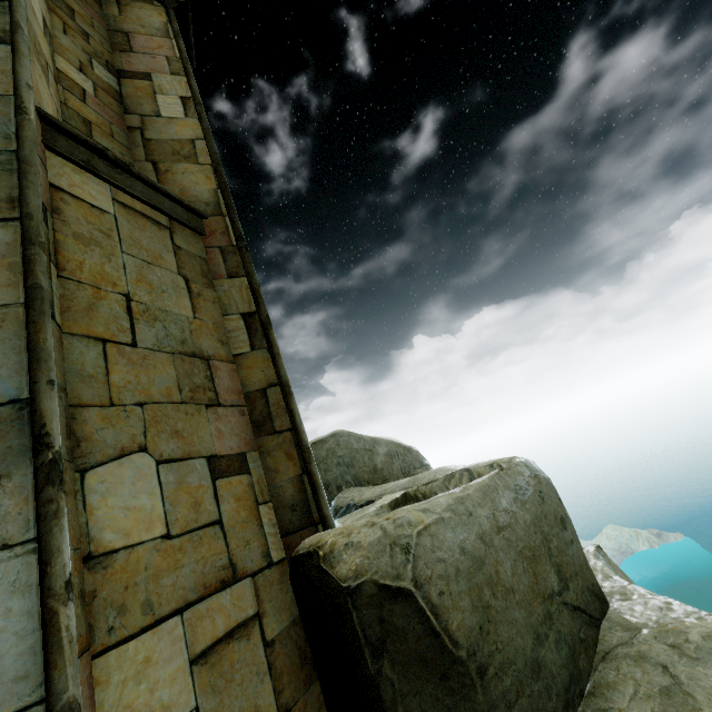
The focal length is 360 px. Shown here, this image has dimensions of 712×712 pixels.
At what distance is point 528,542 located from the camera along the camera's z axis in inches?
106

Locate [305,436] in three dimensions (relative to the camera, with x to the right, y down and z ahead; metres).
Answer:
(-0.45, 0.71, 3.13)

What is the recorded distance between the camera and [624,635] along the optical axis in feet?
8.65

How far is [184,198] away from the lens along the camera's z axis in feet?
12.9

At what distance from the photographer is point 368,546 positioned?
227 centimetres

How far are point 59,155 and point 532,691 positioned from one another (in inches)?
190

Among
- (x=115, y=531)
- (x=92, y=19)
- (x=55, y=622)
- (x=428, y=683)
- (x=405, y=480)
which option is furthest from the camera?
(x=405, y=480)

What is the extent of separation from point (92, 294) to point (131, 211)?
1.09 metres

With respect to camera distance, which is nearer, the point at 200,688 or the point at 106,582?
the point at 106,582

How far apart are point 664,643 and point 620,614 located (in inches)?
20.2

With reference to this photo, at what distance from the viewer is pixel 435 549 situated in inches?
88.0

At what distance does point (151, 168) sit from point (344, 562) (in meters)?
4.42

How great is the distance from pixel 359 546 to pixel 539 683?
138 centimetres

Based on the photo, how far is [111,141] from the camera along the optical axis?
12.4 feet

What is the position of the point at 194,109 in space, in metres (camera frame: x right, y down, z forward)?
(-2.09, -3.18, 4.59)

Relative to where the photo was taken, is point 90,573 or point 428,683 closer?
point 90,573

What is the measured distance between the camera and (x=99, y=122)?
3.75m

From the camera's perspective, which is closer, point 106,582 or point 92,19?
point 106,582

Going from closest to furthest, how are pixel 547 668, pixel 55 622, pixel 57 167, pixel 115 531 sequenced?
1. pixel 55 622
2. pixel 115 531
3. pixel 547 668
4. pixel 57 167

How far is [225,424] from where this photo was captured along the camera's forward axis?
9.34 feet

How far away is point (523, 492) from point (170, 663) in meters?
2.67

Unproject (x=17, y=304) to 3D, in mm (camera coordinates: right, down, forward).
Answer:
(-1725, -263, 1812)

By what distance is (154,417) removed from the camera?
2332mm
